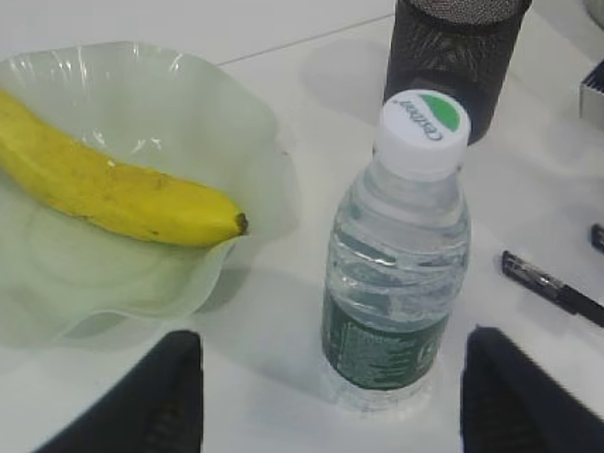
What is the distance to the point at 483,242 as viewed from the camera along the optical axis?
0.43m

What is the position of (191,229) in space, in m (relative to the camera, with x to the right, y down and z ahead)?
(-0.060, 0.001, 0.378)

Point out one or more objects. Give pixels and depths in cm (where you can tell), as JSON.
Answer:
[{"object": "banana", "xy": [78, 175], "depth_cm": 40.6}, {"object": "water bottle", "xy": [398, 261]}]

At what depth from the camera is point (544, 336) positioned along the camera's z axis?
0.39 m

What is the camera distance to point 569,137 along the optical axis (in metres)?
0.49

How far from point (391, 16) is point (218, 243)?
11.52 inches

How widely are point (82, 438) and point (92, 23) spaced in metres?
0.53

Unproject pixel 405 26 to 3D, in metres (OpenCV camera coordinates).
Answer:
(0.065, -0.125, 0.428)

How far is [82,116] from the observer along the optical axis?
17.81 inches

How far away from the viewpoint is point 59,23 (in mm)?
553

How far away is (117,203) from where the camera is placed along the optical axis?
1.289ft

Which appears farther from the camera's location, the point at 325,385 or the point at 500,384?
the point at 325,385

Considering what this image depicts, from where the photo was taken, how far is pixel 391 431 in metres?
0.35

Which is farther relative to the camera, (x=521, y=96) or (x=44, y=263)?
(x=521, y=96)

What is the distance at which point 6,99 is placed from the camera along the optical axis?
0.41 meters

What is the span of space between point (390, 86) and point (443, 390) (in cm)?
21.6

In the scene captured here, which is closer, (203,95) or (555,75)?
(203,95)

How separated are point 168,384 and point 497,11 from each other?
409mm
